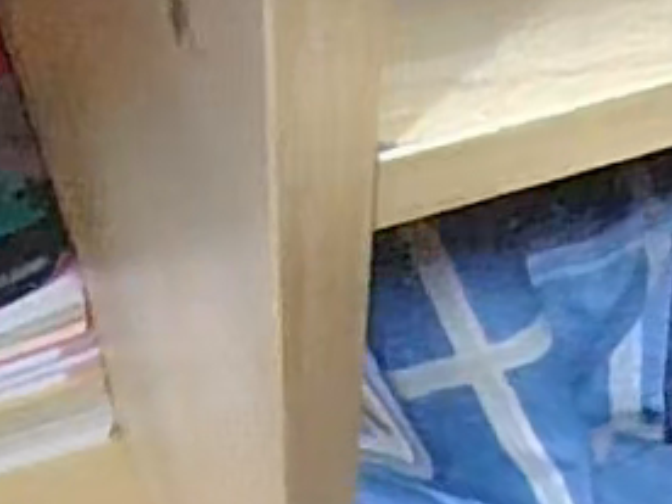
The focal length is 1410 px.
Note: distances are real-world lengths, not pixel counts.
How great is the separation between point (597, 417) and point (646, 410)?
0.095 feet

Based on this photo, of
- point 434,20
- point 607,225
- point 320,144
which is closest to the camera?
point 320,144

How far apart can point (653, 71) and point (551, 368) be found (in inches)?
24.99

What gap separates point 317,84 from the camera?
0.189 metres

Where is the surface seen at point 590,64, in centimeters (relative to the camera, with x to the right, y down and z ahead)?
(3.8, -2.8, 22.0)

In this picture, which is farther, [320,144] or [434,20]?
[434,20]

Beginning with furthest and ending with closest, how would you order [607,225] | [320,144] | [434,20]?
1. [607,225]
2. [434,20]
3. [320,144]

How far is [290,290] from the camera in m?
0.223

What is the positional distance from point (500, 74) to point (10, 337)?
1.741 feet

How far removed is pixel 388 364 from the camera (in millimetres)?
827

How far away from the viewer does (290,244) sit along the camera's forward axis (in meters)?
0.214

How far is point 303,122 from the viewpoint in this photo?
19.3 centimetres

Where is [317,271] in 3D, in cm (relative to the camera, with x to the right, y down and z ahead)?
(-0.3, 0.3, 22.1)

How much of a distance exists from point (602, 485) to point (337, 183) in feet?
2.504

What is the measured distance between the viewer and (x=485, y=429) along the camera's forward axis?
2.702 feet

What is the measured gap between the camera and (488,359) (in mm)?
798

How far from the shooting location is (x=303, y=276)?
221 mm

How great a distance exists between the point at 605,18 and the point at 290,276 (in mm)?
63

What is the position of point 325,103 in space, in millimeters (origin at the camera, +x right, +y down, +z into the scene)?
(-2, -20, 192)

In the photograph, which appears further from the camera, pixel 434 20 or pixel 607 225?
pixel 607 225

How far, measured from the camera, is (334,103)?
193mm

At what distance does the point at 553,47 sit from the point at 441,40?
0.68 inches
